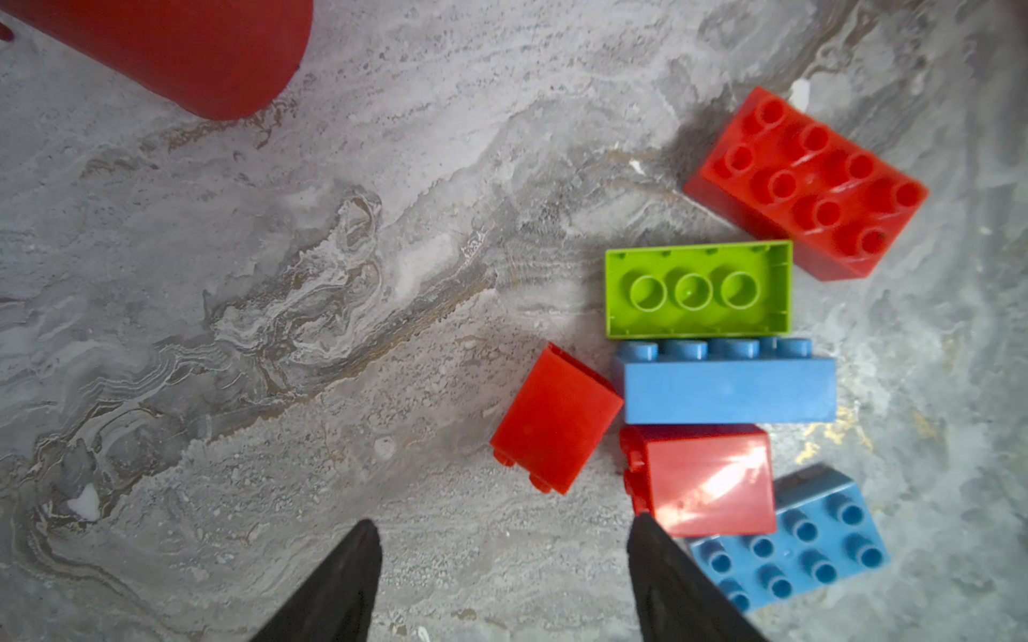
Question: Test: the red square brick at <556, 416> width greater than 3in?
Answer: No.

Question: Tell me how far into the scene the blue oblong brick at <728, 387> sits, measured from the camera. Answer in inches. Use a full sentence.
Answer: From where the picture was taken, the blue oblong brick at <728, 387> is about 4.6in away.

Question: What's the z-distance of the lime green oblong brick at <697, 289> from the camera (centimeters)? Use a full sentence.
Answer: From where the picture was taken, the lime green oblong brick at <697, 289> is about 13.4cm away.

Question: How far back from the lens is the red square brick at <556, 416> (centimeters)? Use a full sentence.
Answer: The red square brick at <556, 416> sits 12.5cm from the camera.

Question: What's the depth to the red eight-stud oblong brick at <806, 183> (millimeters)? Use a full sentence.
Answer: Seen from the camera, the red eight-stud oblong brick at <806, 183> lies at a depth of 121mm.

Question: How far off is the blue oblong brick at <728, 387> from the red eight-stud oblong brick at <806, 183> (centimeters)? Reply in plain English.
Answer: Straight-line distance, the red eight-stud oblong brick at <806, 183> to the blue oblong brick at <728, 387>: 7.0cm.

